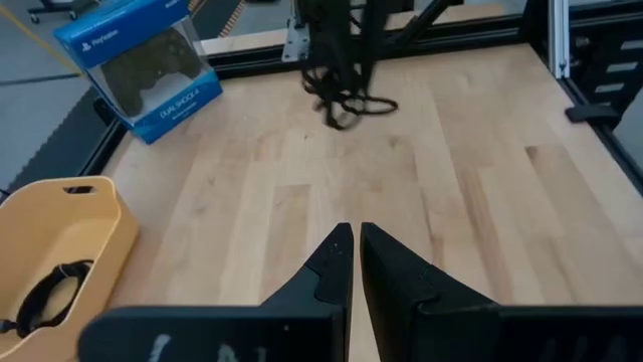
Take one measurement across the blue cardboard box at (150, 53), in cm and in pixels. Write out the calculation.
True size ≈ 17.2 cm
Edge pixels: (99, 90), (191, 25)
Size in the image = √((191 − 99)² + (90 − 25)²) = 113 px
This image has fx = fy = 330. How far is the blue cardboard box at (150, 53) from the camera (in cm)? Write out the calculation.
Distance from the camera = focal length × true size / size in the image = 330 × 17.2 / 113 = 50.2 cm
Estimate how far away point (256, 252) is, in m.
0.384
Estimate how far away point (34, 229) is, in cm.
40.5
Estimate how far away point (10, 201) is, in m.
0.384
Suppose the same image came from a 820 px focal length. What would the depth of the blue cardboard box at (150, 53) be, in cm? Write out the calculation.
Distance from the camera = focal length × true size / size in the image = 820 × 17.2 / 113 = 124.8 cm
